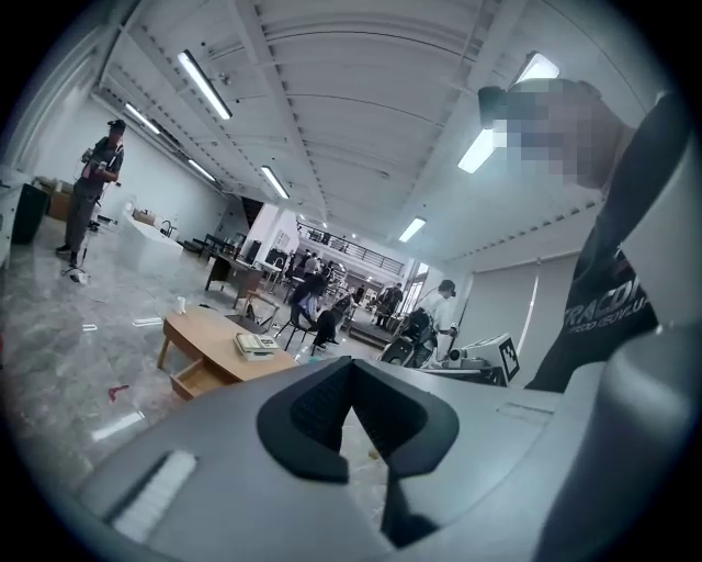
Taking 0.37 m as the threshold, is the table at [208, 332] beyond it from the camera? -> Yes.
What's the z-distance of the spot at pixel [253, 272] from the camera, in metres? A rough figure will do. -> Around 2.6 m.
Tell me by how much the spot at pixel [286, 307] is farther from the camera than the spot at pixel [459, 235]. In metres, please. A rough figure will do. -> Around 1.1 m.
